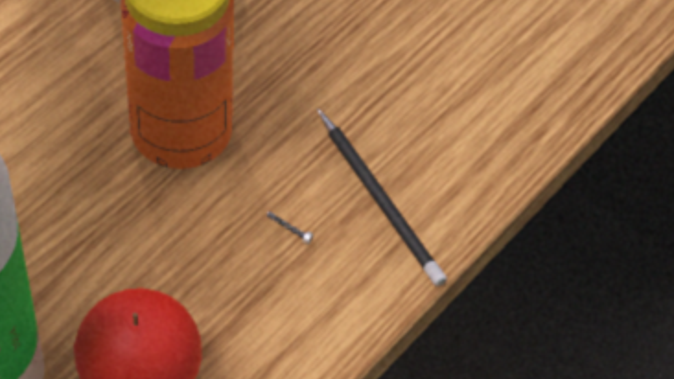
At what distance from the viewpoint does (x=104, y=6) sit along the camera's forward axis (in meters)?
1.094

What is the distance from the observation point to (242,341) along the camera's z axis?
0.972 m

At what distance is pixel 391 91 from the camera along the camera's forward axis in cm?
107.2

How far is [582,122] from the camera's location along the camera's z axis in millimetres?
1068

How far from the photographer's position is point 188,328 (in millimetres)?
917

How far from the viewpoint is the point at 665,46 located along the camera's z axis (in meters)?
1.104

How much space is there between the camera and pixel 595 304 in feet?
5.796

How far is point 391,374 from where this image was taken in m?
1.710

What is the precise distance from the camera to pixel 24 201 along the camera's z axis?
1.013m
